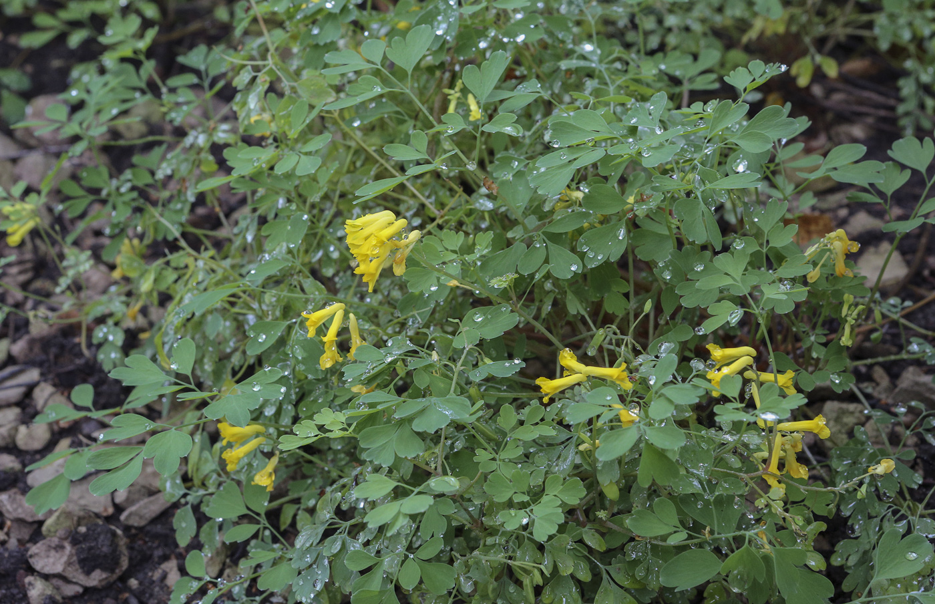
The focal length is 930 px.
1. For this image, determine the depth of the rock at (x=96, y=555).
322mm
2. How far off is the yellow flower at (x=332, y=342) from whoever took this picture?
270mm
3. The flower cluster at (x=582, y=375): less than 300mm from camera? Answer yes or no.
yes
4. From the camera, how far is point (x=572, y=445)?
260mm
